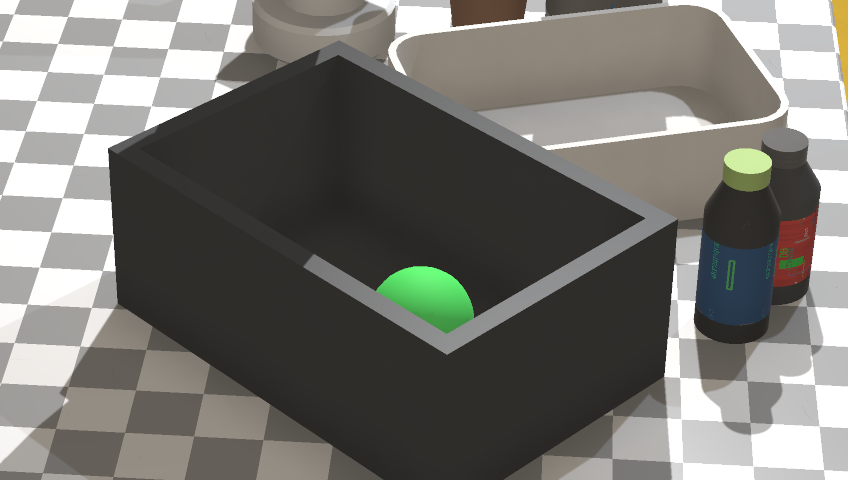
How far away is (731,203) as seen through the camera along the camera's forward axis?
1.590 meters

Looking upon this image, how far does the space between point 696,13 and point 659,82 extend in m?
0.063

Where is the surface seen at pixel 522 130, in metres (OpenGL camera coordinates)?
(0.072, 0.080, -1.846)

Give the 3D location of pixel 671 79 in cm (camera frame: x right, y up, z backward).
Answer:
(18.5, 12.0, -189.9)

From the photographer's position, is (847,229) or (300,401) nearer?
(300,401)

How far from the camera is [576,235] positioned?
5.233 ft

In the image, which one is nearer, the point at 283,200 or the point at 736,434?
the point at 736,434

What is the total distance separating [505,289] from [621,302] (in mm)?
149

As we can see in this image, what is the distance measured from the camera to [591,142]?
5.590 feet

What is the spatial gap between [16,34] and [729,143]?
57.6cm

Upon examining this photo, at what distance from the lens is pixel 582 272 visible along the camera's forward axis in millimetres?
1493

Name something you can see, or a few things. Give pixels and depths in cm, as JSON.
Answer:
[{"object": "bottle", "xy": [738, 251], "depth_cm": 159.8}]

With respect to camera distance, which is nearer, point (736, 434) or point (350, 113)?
point (736, 434)

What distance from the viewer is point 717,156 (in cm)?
173.4

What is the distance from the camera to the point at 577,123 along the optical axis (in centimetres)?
185.6

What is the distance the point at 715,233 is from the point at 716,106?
29.6cm

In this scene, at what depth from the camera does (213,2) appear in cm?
200.4

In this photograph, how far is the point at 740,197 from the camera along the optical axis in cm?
158.7
